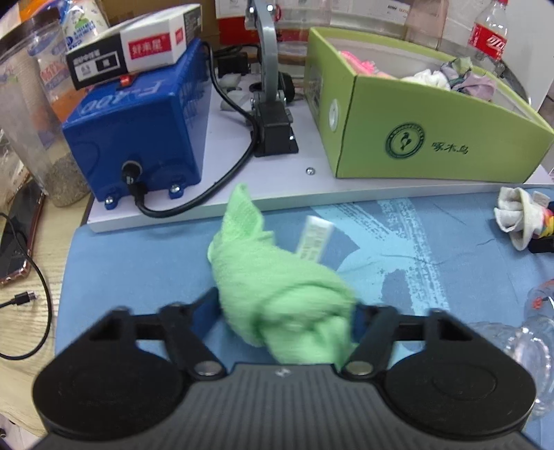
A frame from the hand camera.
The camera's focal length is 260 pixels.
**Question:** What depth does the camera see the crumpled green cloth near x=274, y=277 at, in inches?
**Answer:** approx. 4.7 in

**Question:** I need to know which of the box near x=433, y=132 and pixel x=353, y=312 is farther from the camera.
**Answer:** the box near x=433, y=132

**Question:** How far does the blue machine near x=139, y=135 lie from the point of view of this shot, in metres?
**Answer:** approx. 0.146 m

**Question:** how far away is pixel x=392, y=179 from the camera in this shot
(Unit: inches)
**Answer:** approx. 8.1 in

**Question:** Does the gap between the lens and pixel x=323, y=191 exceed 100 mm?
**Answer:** yes

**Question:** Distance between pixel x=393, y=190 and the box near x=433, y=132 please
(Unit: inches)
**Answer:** approx. 2.4 in

